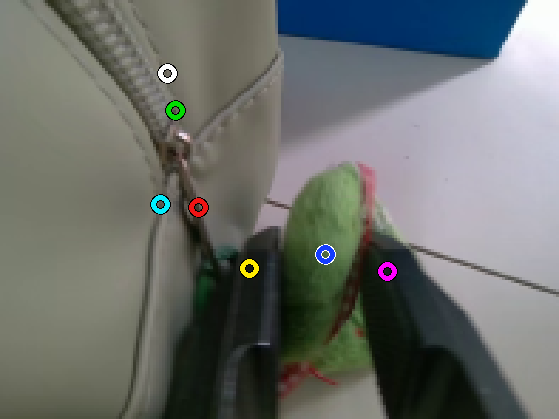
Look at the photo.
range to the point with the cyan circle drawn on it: 68mm
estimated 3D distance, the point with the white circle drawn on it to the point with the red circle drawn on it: 29mm
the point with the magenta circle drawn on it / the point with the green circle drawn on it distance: 55mm
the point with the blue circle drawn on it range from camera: 72mm
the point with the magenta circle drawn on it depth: 67mm
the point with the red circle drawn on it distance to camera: 79mm
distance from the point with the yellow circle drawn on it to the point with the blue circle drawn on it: 16mm
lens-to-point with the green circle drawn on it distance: 74mm
